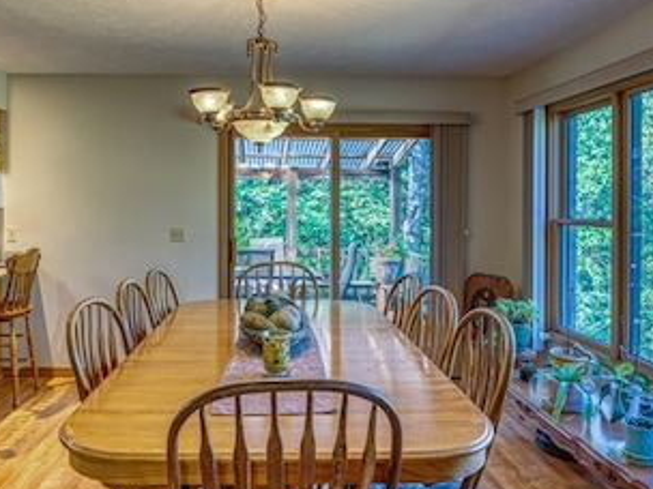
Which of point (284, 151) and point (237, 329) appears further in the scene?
point (284, 151)

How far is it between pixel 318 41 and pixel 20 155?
2491 mm

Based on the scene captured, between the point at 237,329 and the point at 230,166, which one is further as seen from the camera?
the point at 230,166

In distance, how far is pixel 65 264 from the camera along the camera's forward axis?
472 centimetres

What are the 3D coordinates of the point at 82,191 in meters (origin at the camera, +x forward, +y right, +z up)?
(4.70, -1.87, 0.40)

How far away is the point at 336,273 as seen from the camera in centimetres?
505

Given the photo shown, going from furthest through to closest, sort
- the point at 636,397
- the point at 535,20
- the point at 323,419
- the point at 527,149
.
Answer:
the point at 527,149
the point at 535,20
the point at 636,397
the point at 323,419

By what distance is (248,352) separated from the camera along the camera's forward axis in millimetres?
2464

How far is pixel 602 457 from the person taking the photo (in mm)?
2675

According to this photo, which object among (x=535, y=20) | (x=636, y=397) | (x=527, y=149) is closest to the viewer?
(x=636, y=397)

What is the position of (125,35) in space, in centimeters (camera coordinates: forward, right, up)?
(353, -116, 121)

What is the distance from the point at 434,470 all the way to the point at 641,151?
262 centimetres

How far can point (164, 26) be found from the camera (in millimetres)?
3367

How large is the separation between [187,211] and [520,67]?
265 centimetres

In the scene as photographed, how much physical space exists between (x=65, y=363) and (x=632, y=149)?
4085 millimetres

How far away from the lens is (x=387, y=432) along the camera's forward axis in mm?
1685

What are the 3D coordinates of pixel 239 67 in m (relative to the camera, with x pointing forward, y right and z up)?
(4.49, -0.64, 1.28)

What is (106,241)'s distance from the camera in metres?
4.74

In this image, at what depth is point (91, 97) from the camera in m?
4.66

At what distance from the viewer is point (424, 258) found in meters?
5.05

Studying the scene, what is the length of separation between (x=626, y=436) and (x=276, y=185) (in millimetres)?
3030

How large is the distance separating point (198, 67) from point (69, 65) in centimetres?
89

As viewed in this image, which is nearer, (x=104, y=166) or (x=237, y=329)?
(x=237, y=329)
